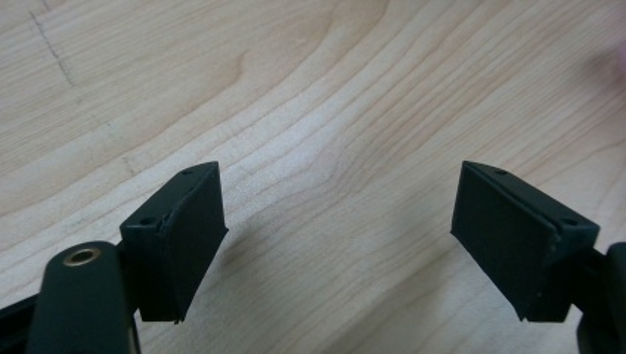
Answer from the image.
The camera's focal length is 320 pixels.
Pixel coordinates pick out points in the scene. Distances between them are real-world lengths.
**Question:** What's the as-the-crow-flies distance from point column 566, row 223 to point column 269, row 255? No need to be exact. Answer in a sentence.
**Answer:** A straight line from point column 566, row 223 to point column 269, row 255 would be 8 cm long.

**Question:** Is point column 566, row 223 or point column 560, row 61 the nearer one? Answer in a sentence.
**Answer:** Looking at point column 566, row 223 and point column 560, row 61, the camera sits closer to point column 566, row 223.

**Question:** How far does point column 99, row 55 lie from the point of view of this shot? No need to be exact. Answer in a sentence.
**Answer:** Point column 99, row 55 is at a depth of 15 cm.

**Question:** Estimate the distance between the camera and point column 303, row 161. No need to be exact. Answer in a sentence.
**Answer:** Looking through the camera, point column 303, row 161 is about 12 cm away.

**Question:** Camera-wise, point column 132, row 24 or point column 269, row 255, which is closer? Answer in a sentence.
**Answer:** Looking at point column 132, row 24 and point column 269, row 255, the camera sits closer to point column 269, row 255.

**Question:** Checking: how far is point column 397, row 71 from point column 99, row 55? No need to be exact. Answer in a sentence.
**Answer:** From point column 397, row 71 to point column 99, row 55 it is 14 cm.

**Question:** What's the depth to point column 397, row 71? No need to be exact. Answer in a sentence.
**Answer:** Point column 397, row 71 has a depth from the camera of 14 cm.

